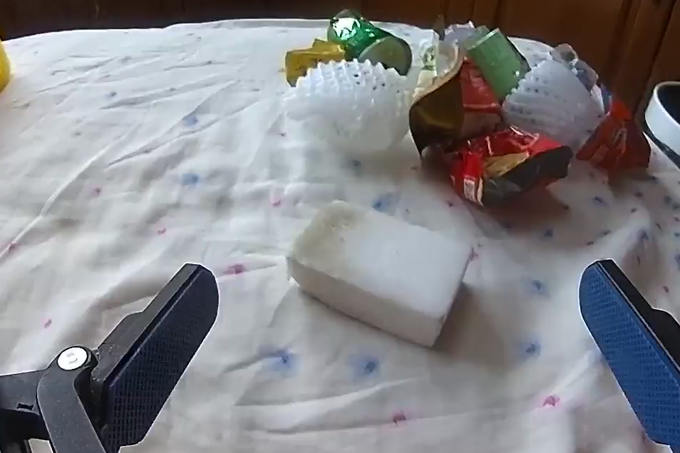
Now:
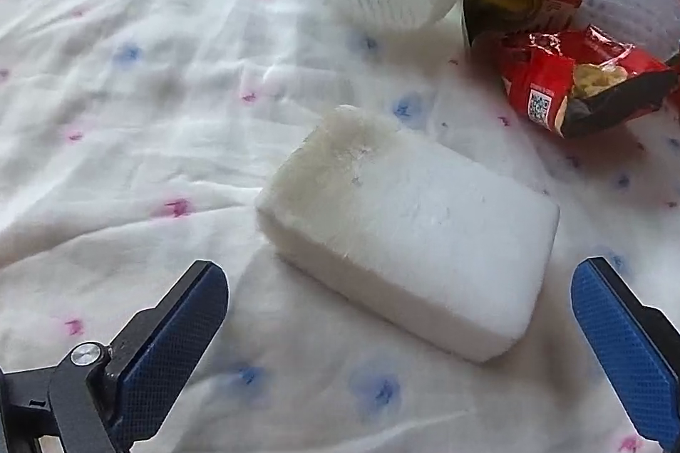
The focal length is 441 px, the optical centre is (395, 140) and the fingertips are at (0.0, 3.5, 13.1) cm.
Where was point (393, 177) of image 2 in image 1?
[363, 237]
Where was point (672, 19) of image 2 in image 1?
[577, 107]
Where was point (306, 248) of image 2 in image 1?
[314, 277]
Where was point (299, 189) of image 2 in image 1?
[309, 246]
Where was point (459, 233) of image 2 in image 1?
[403, 265]
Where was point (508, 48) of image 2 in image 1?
[448, 153]
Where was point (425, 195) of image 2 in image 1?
[382, 245]
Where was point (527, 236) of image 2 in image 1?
[447, 264]
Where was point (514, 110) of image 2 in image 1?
[458, 195]
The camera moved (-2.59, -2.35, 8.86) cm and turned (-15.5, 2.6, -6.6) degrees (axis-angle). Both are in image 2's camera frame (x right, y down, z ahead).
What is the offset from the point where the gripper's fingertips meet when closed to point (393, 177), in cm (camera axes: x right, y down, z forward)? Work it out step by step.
Match in image 1: (363, 237)
Lens distortion: small
Without the rotation = (363, 237) rotated by (15.5, -2.6, 6.6) degrees = (340, 111)
Parallax in y = 111 - 177 = -66 px
Pixels from centre = 111 - 140 = -29 px
Depth = (focal length * move down - pixels from centre * move ahead) / parallax = (441 * (-2.35) - (-29) * 8.86) / (-66) = (-1036.35 - (-256.94)) / (-66) = -779.41 / (-66) = 11.8 cm
Right of the camera = (x - centre x) * depth / focal length = (393 - 395) * 11.8 / 441 = -0.1 cm
Down from the camera = (y - centre y) * depth / focal length = (177 - 140) * 11.8 / 441 = 1.0 cm
From the fingertips = (right, down, depth) - fingertips = (-0.1, 1.0, 11.8) - (0.0, 3.5, 13.1) = (-0.1, -2.5, -1.3) cm
Is that point where the fingertips would close? no
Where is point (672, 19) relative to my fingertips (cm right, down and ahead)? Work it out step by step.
Match in image 1: (577, 107)
Lens distortion: too large to triangulate
Depth ≈ 20.0 cm
Right of the camera ≈ 15.2 cm
Down from the camera ≈ -6.6 cm
From the fingertips = (right, down, depth) - fingertips = (15.2, -6.6, 20.0) - (0.0, 3.5, 13.1) = (15.2, -10.1, 6.9) cm
Is that point where the fingertips would close? no
